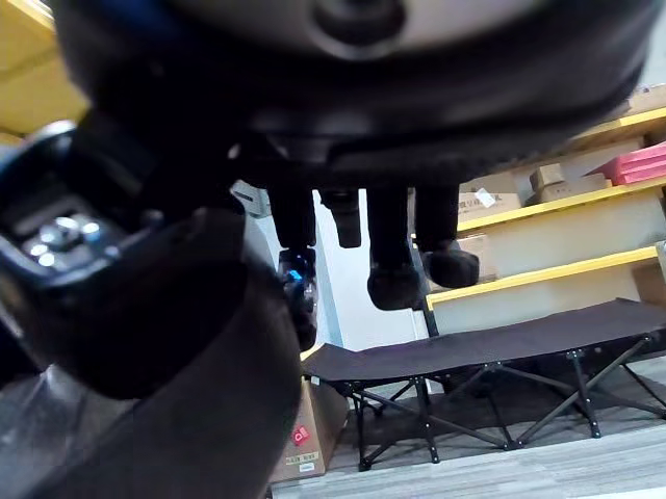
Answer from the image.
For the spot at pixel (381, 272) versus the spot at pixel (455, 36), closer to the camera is the spot at pixel (455, 36).
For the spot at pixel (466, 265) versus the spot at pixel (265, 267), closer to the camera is the spot at pixel (265, 267).
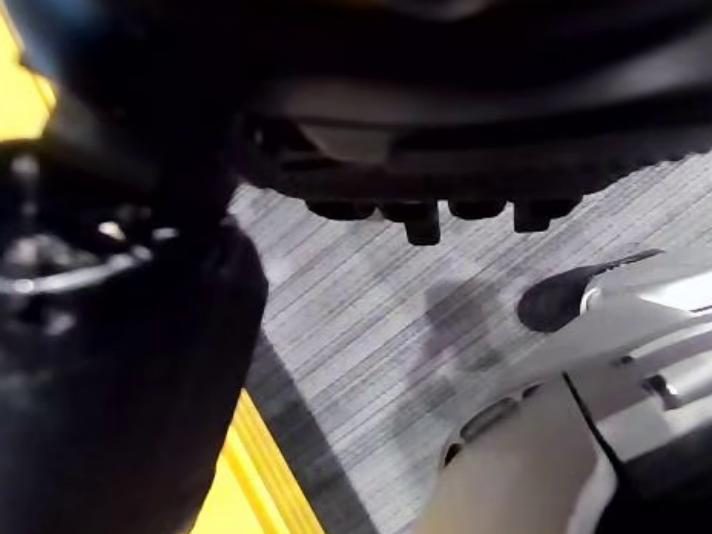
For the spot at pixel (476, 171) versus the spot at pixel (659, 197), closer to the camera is the spot at pixel (476, 171).
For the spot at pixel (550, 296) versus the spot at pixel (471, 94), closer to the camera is the spot at pixel (471, 94).
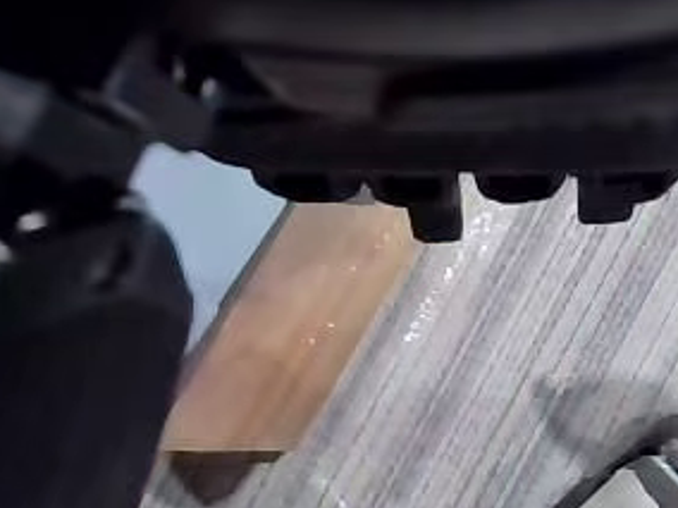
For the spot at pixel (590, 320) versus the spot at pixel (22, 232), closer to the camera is the spot at pixel (22, 232).
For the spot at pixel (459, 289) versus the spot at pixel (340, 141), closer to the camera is the spot at pixel (340, 141).
